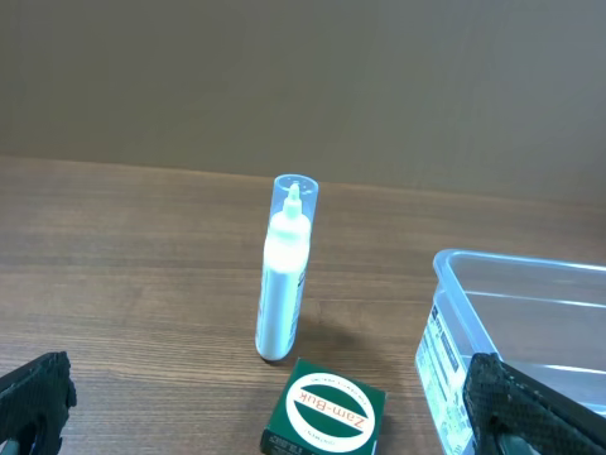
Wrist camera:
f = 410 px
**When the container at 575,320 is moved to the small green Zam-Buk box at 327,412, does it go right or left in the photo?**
Left

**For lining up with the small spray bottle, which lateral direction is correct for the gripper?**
Right

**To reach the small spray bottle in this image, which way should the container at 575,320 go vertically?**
Up

